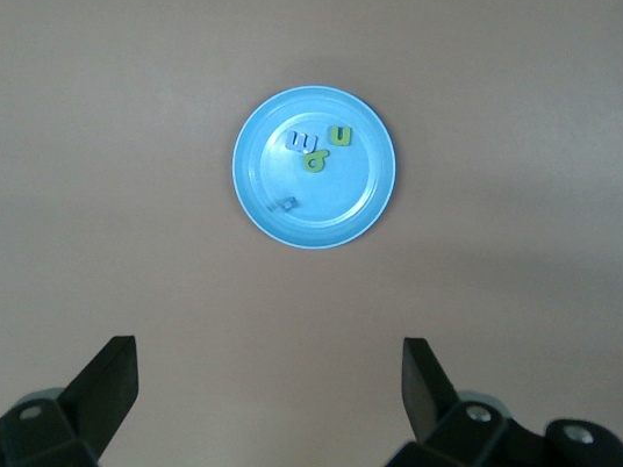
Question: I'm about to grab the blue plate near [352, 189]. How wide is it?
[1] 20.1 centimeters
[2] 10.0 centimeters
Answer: 1

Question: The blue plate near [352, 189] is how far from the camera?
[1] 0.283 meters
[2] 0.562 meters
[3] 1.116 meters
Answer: 2

